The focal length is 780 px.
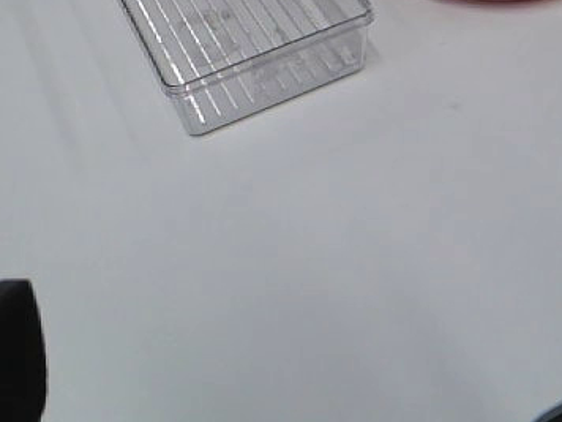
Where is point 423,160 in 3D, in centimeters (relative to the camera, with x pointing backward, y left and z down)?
(-44.5, -8.2, -2.9)

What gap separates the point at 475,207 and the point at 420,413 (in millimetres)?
118

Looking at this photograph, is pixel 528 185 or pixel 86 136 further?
pixel 86 136

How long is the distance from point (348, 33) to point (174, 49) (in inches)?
4.97

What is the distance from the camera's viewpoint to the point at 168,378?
0.388 metres

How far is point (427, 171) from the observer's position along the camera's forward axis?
0.441 m

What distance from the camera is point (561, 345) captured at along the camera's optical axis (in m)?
0.376

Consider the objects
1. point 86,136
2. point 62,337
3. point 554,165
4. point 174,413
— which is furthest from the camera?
point 86,136

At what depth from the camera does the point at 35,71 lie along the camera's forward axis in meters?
0.517

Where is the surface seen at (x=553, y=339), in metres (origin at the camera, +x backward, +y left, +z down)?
(-0.378, -0.131, 0.061)

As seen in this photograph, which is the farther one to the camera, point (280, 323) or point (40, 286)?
point (40, 286)

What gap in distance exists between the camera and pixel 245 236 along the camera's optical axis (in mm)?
429

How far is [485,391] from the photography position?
0.368 metres

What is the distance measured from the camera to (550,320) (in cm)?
38.4

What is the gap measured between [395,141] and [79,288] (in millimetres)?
193

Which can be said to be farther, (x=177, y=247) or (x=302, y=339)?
(x=177, y=247)

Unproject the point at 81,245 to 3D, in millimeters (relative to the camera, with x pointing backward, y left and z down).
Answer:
(-437, 108, 18)

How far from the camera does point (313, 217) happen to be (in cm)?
43.1

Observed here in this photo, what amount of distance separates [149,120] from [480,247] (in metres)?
0.214

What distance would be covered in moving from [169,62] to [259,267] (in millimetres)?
170

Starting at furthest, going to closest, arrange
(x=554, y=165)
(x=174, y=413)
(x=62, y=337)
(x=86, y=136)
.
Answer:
(x=86, y=136)
(x=554, y=165)
(x=62, y=337)
(x=174, y=413)

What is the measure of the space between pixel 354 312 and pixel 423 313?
0.034m

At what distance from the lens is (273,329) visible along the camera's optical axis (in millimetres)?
396
